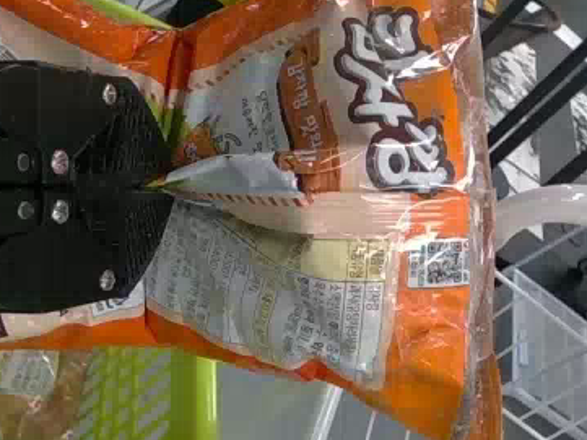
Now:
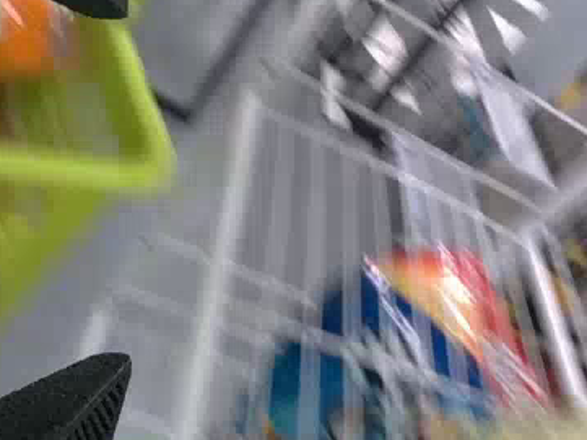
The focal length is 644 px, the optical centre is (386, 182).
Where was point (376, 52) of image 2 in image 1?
[511, 174]
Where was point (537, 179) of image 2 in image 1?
out of view
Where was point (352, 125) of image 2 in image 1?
hidden
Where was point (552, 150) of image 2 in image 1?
out of view
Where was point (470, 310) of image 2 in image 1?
out of view
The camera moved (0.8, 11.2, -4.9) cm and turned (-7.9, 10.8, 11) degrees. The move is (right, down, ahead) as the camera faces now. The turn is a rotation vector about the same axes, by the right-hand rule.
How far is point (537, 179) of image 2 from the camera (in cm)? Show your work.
Same point in image 1: out of view, so can't triangulate
Estimated depth: about 182.9 cm
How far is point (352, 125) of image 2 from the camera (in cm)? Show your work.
Same point in image 1: hidden, so can't triangulate
Estimated depth: about 241.1 cm
